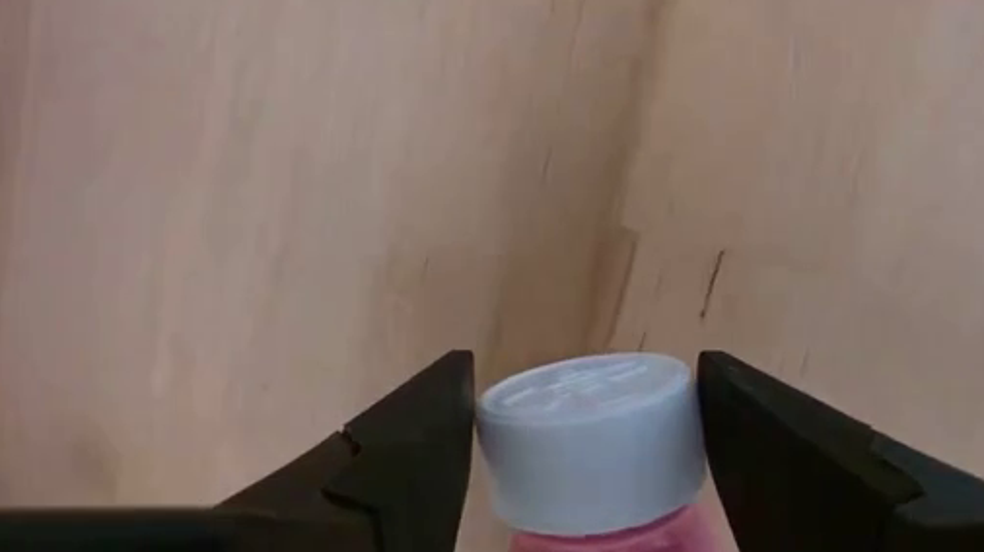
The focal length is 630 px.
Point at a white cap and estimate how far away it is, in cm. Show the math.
Position in the image: (588, 420)
Endpoints: (490, 466), (699, 424)
Size in the image = √((699 − 490)² + (466 − 424)²) = 213 px
True size ≈ 3.3 cm
Distance from the camera = focal length × true size ÷ size in the image = 630 × 3.3 ÷ 213 = 9.8 cm
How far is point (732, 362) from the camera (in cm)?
9.9
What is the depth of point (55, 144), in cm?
13.0
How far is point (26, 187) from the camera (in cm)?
13.2
